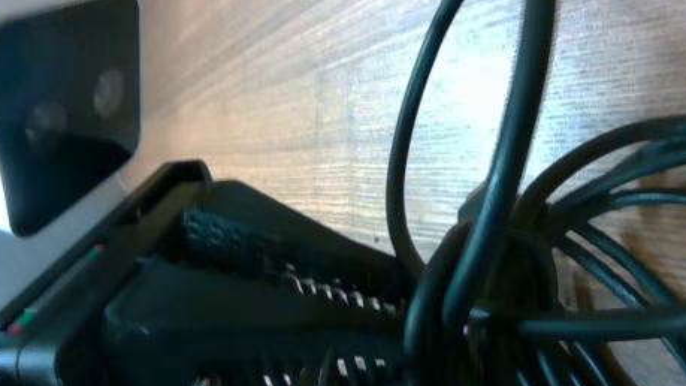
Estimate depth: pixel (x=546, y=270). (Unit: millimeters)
129 mm.
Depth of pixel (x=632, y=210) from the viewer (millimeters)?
158 mm.
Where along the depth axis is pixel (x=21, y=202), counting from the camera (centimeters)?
9 cm.
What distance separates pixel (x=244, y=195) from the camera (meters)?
0.14 m.
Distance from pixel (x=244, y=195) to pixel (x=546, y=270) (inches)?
3 in.
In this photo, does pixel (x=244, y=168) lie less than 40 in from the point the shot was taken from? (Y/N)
Y.
